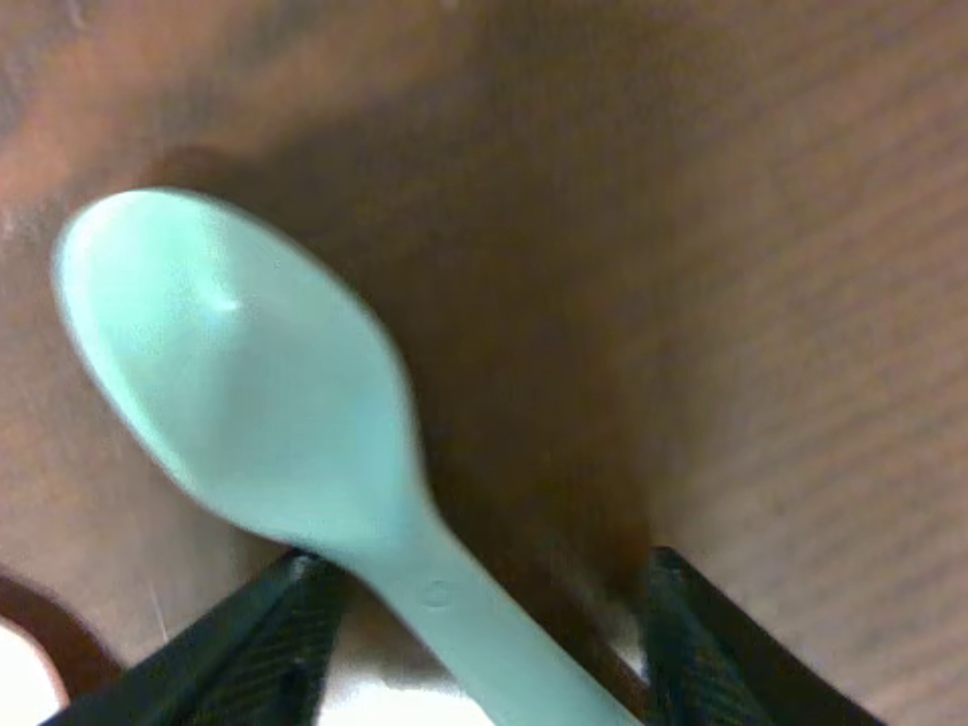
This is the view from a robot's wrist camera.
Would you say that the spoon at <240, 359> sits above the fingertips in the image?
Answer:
yes
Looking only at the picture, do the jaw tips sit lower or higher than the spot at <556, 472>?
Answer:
lower
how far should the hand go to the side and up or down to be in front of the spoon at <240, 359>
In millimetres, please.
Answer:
32 left and 35 up
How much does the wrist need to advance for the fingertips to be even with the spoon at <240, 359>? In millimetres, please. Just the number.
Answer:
7
